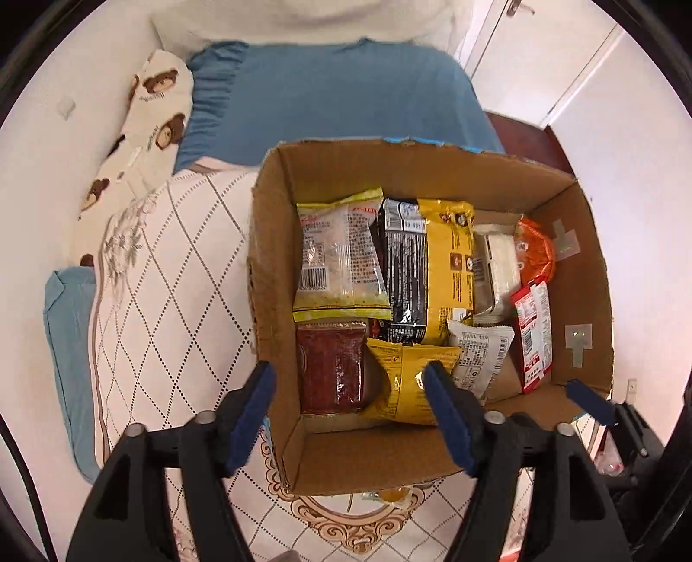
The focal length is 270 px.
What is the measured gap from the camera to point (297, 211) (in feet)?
0.841

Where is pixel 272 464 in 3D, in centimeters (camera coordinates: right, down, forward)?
(-8.8, 19.6, 25.1)

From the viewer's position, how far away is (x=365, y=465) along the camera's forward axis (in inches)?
6.76

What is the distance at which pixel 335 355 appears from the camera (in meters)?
0.247

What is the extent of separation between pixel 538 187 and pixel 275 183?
0.941 ft

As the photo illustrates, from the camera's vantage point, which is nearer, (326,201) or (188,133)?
(326,201)

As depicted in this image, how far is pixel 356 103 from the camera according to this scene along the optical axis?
2.554ft

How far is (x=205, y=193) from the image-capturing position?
274 millimetres

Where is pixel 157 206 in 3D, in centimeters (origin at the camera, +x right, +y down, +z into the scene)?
(-25.6, -11.7, 27.1)

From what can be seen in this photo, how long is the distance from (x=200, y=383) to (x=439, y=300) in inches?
10.56

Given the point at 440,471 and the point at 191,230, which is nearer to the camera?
the point at 440,471

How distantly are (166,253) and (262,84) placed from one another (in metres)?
0.953

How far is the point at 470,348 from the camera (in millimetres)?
225

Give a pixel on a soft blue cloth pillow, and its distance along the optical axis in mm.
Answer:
[337,100], 778 mm

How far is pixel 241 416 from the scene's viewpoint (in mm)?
74

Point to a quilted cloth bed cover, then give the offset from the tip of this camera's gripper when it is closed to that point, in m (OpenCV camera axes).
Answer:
(172, 276), offset (-0.209, -0.056, 0.133)

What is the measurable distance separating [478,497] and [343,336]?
21.0 centimetres

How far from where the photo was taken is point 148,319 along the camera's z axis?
0.258 metres

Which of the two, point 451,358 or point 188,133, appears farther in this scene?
point 188,133
